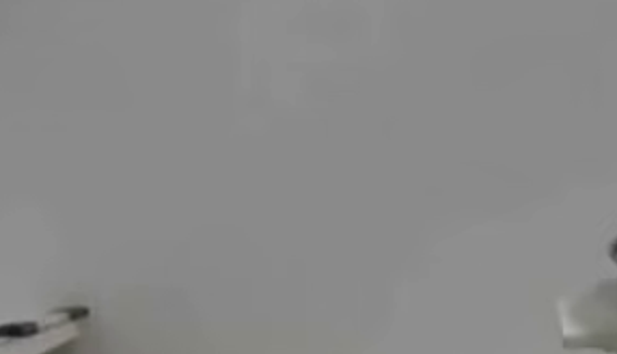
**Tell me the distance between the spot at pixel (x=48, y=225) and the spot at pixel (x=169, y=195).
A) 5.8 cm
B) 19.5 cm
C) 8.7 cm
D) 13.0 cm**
D

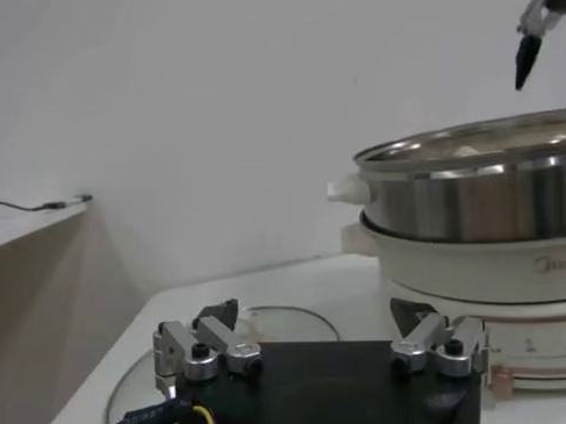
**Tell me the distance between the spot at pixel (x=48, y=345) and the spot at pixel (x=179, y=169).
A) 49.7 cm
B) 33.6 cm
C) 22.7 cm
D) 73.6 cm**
A

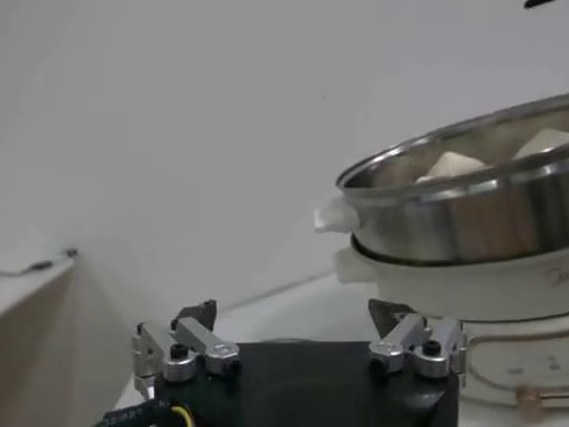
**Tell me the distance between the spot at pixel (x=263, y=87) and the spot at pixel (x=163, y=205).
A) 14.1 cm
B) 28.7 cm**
B

